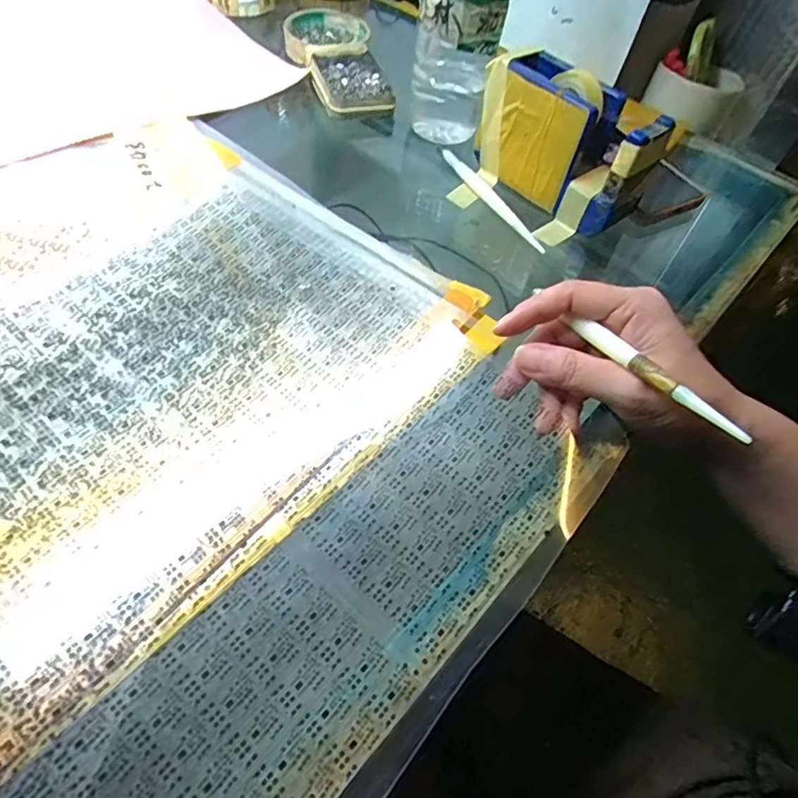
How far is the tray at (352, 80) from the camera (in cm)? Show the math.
Edges: (312, 86), (391, 86)
Real size parallel to the image plane ≈ 7.2 cm
Size in pixels = 391 − 312 = 79 px
Focal length ≈ 540 px
Distance = focal length × real size ÷ size in pixels = 540 × 7.2 ÷ 79 = 49.2 cm
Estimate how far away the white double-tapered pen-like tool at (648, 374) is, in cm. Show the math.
Edges: (567, 318), (753, 442)
Real size parallel to the image plane ≈ 11.1 cm
Size in pixels = √((753 − 567)² + (442 − 318)²) = 224 px
Distance = focal length × real size ÷ size in pixels = 540 × 11.1 ÷ 224 = 26.8 cm
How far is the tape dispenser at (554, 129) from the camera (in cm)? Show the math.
Edges: (549, 54), (549, 245)
Real size parallel to the image plane ≈ 14.3 cm
Size in pixels = 245 − 54 = 191 px
Distance = focal length × real size ÷ size in pixels = 540 × 14.3 ÷ 191 = 40.4 cm
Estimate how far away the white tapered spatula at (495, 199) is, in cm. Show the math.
Edges: (442, 149), (545, 253)
Real size parallel to the image plane ≈ 11.3 cm
Size in pixels = √((545 − 442)² + (253 − 149)²) = 146 px
Distance = focal length × real size ÷ size in pixels = 540 × 11.3 ÷ 146 = 41.8 cm
